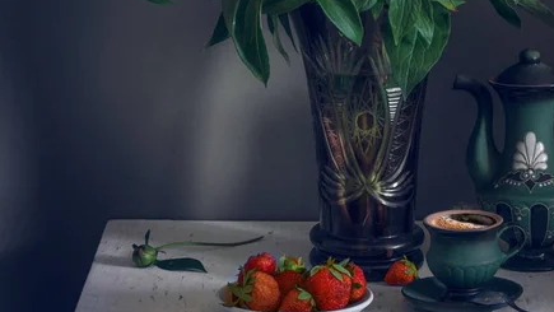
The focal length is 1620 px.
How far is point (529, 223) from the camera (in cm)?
153.8
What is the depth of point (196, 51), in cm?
175.6
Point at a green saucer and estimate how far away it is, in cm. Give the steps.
Pixel: (456, 299)
Endpoints: (406, 297), (522, 292)
Apparent span = √((522 − 406)² + (297 − 292)²) = 116 px
Real span ≈ 10.2 cm
Distance = focal length × real span / apparent span = 1620 × 10.2 / 116 = 142.4 cm
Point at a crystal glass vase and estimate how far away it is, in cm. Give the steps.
Pixel: (362, 148)
Endpoints: (319, 8), (380, 278)
Apparent span = √((380 − 319)² + (278 − 8)²) = 277 px
Real span ≈ 25.9 cm
Distance = focal length × real span / apparent span = 1620 × 25.9 / 277 = 151.5 cm
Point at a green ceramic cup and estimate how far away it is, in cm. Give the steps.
Pixel: (468, 247)
Endpoints: (426, 256), (525, 234)
Apparent span = √((525 − 426)² + (256 − 234)²) = 101 px
Real span ≈ 9.0 cm
Distance = focal length × real span / apparent span = 1620 × 9.0 / 101 = 144.4 cm
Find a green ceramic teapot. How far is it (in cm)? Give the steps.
Pixel: (530, 157)
Endpoints: (522, 52), (540, 269)
Apparent span = √((540 − 522)² + (269 − 52)²) = 218 px
Real span ≈ 20.9 cm
Distance = focal length × real span / apparent span = 1620 × 20.9 / 218 = 155.3 cm
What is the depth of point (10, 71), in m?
1.743
